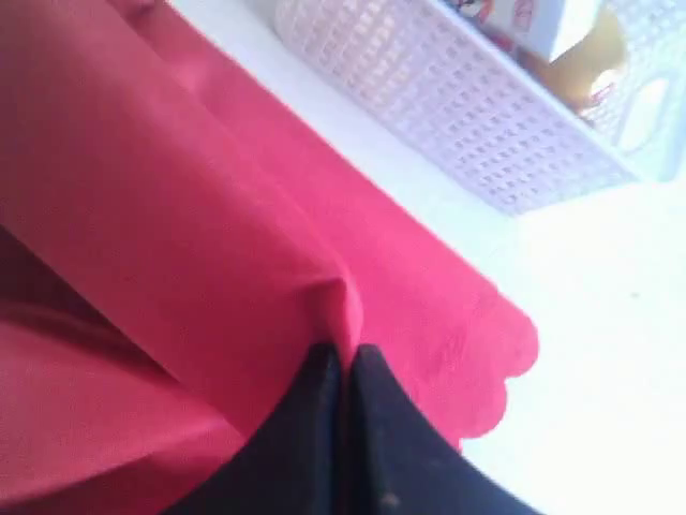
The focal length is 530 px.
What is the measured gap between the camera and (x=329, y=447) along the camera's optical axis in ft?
0.264

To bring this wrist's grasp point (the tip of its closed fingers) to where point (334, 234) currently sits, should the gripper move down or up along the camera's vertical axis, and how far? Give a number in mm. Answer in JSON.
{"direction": "up", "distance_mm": 35}

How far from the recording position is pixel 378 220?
271 mm

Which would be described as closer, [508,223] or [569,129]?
[569,129]

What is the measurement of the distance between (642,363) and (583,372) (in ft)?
0.157

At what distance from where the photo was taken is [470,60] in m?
0.233

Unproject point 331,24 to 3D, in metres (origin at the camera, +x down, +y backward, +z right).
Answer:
(-0.104, -0.259, -0.004)

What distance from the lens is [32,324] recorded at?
0.693ft

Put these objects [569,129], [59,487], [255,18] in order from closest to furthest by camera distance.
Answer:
[59,487]
[569,129]
[255,18]

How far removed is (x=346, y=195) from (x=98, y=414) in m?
0.146

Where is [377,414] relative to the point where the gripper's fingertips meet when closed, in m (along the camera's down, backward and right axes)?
(-0.005, 0.034, 0.004)

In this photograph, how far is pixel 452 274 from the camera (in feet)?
0.920

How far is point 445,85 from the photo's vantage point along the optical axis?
25.4 centimetres

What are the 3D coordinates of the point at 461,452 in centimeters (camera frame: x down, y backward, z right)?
(10.9, -27.0, 6.1)

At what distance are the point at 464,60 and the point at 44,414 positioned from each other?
22.4cm

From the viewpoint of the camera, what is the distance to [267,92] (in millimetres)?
266

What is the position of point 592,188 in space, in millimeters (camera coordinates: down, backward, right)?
(-24, -266, 126)

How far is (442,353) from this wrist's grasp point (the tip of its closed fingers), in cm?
15.8

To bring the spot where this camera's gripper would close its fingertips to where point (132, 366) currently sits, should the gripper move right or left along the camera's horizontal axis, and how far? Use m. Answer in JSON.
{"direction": "left", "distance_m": 0.087}

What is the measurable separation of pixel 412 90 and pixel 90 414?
0.205 m

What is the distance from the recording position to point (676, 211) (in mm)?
377

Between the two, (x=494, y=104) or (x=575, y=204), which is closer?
(x=494, y=104)

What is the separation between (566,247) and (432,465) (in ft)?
0.956

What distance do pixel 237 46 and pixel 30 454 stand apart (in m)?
0.209

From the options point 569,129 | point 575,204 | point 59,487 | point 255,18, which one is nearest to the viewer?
point 59,487

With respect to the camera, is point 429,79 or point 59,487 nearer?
point 59,487

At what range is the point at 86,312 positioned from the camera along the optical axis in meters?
0.221
